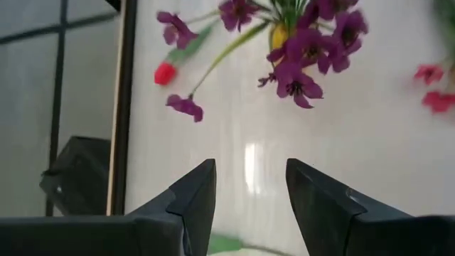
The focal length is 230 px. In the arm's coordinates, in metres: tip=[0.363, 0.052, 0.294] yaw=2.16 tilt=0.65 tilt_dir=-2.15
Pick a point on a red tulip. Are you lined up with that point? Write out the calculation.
Red tulip: at (166, 70)
Going straight down, the gripper lands at: (286, 181)
Offset right in the image ≈ -0.212 m
Offset up in the image ≈ 0.210 m
Image right, in the arm's axes = (cos(yaw), sin(yaw)) = (cos(2.16), sin(2.16)) = (-0.556, 0.831)
Image up, in the arm's axes = (-sin(yaw), cos(yaw)) = (-0.831, -0.556)
Move = offset right · image right + offset up · image up = -0.212 · (-0.556, 0.831) + 0.210 · (-0.831, -0.556) = (-0.057, -0.293) m
Target = tip + move = (0.363, 0.052) + (-0.057, -0.293) = (0.306, -0.241) m
Length of the move = √((-0.057)² + (-0.293)²) = 0.298 m
Lined up (within 0.02 m)? 0.298 ≥ 0.02, so no
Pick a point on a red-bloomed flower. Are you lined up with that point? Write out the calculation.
Red-bloomed flower: at (430, 72)
Going straight down, the gripper lands at: (286, 181)
Offset right in the image ≈ 0.224 m
Offset up in the image ≈ 0.159 m
Image right, in the arm's axes = (cos(yaw), sin(yaw)) = (cos(2.16), sin(2.16)) = (-0.556, 0.831)
Image up, in the arm's axes = (-sin(yaw), cos(yaw)) = (-0.831, -0.556)
Move = offset right · image right + offset up · image up = 0.224 · (-0.556, 0.831) + 0.159 · (-0.831, -0.556) = (-0.257, 0.098) m
Target = tip + move = (0.363, 0.052) + (-0.257, 0.098) = (0.106, 0.150) m
Length of the move = √((-0.257)² + 0.098²) = 0.275 m
Lined up (within 0.02 m)? 0.275 ≥ 0.02, so no
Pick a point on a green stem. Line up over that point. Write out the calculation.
Green stem: at (210, 14)
Going straight down, the gripper lands at: (286, 181)
Offset right in the image ≈ -0.128 m
Offset up in the image ≈ 0.330 m
Image right, in the arm's axes = (cos(yaw), sin(yaw)) = (cos(2.16), sin(2.16)) = (-0.556, 0.831)
Image up, in the arm's axes = (-sin(yaw), cos(yaw)) = (-0.831, -0.556)
Move = offset right · image right + offset up · image up = -0.128 · (-0.556, 0.831) + 0.330 · (-0.831, -0.556) = (-0.203, -0.290) m
Target = tip + move = (0.363, 0.052) + (-0.203, -0.290) = (0.160, -0.238) m
Length of the move = √((-0.203)² + (-0.290)²) = 0.354 m
Already lined up (within 0.02 m)? 0.354 ≥ 0.02, so no
